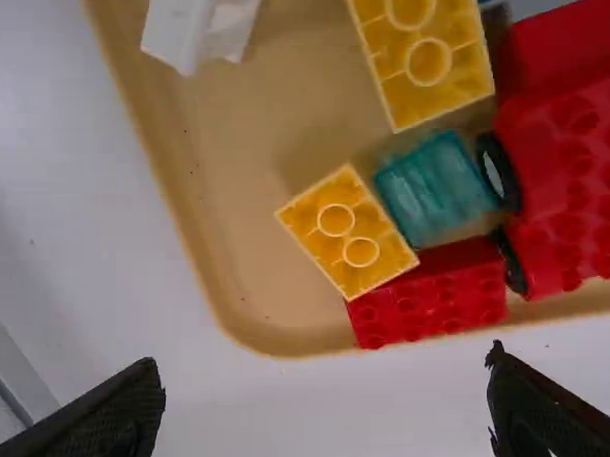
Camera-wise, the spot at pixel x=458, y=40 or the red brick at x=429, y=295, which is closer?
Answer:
spot at pixel x=458, y=40
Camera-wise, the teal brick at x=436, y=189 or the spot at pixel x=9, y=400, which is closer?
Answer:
teal brick at x=436, y=189
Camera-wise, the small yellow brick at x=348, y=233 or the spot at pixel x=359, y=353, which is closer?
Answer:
small yellow brick at x=348, y=233
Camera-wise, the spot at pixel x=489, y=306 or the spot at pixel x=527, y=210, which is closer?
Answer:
spot at pixel x=527, y=210
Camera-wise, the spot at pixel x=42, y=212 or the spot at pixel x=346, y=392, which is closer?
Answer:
spot at pixel x=42, y=212
